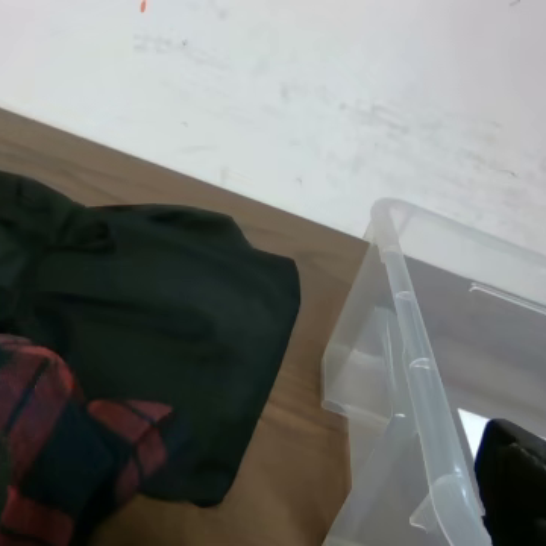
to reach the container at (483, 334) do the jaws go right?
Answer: Yes.
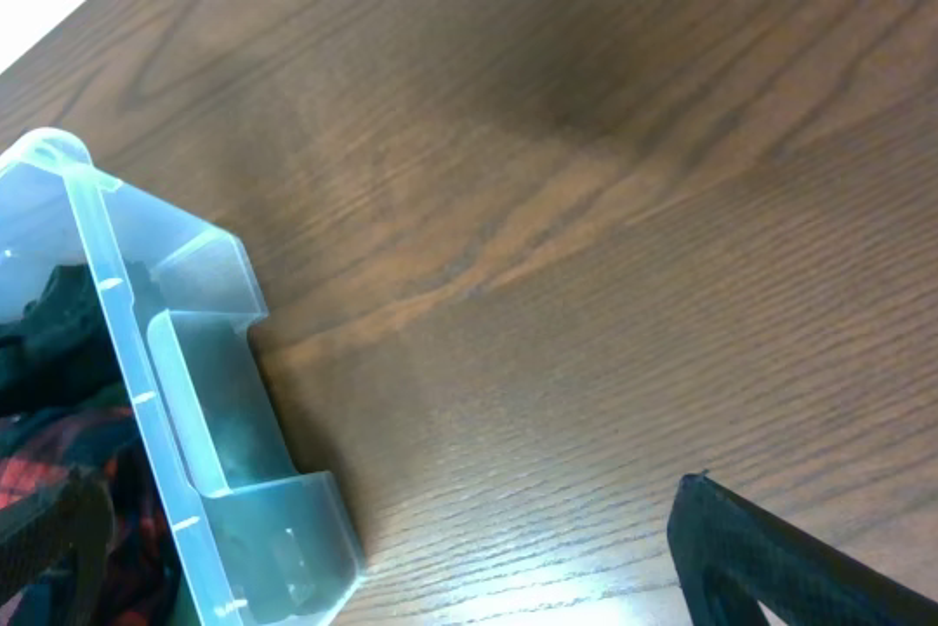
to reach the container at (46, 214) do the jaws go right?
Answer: No.
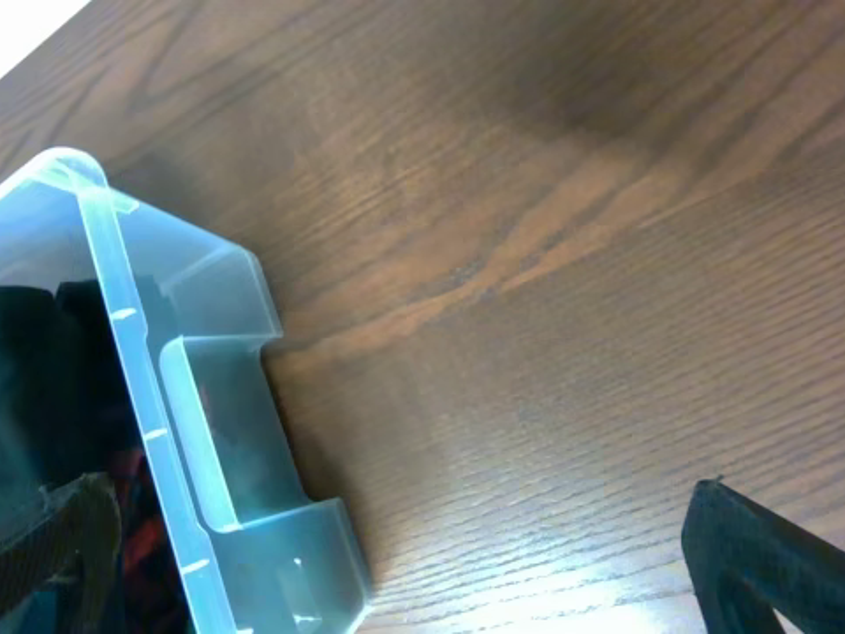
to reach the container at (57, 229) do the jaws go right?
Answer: No.
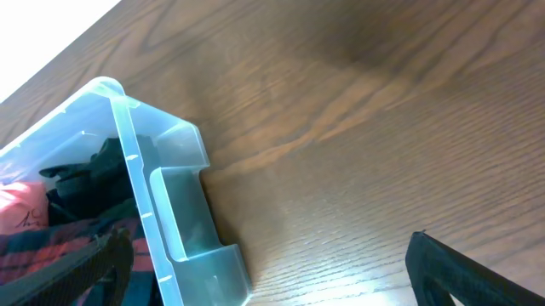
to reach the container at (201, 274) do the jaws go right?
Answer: No.
